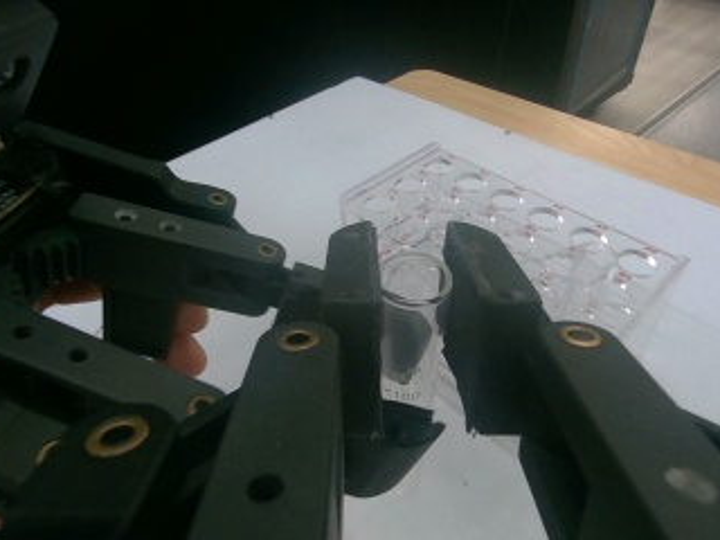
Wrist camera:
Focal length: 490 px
[request] Estimate depth: point 601,354.
[reply] approx. 6.7 centimetres
[request] At what distance from the camera does point 507,460 appear?
[reply] approx. 22.9 centimetres
[request] Estimate how far point 599,383 lies from point 190,187 in the physical scene.
[reply] approx. 11.6 centimetres
[request] How far away does point 226,271 sit from the point where this was shot?
[reply] approx. 12.8 centimetres
[request] Quick one: depth of point 599,383?
[reply] approx. 6.1 centimetres
[request] Point 349,469: less than 20 centimetres from camera?
[reply] yes
